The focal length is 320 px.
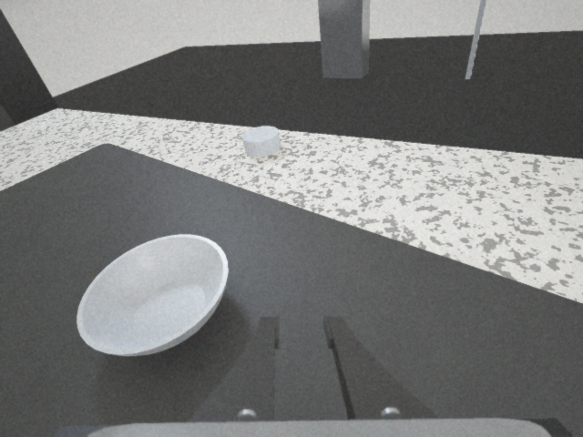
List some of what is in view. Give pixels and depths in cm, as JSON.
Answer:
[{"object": "bowl", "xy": [153, 296], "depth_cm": 23.2}, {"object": "cap", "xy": [261, 141], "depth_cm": 37.8}]

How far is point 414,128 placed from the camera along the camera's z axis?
2.053 m

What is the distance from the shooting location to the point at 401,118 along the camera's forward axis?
7.196ft

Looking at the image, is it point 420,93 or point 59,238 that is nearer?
point 59,238

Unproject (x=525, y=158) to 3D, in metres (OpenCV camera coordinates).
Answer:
(0.228, -0.058, 0.314)

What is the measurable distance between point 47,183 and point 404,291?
1.436ft

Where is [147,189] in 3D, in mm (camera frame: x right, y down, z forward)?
(-161, -32, 361)

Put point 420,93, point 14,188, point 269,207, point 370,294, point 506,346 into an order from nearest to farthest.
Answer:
1. point 506,346
2. point 370,294
3. point 269,207
4. point 14,188
5. point 420,93

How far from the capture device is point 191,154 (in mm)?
422

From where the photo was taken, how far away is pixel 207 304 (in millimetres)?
218

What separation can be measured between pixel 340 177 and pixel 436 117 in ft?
6.922

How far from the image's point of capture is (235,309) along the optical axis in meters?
0.218

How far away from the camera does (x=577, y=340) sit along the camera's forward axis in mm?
174

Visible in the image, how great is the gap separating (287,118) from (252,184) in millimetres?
2236

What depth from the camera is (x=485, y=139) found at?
1.833 metres

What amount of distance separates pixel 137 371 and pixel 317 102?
268.2 cm

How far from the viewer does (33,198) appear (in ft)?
1.252

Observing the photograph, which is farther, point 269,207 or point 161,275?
point 269,207
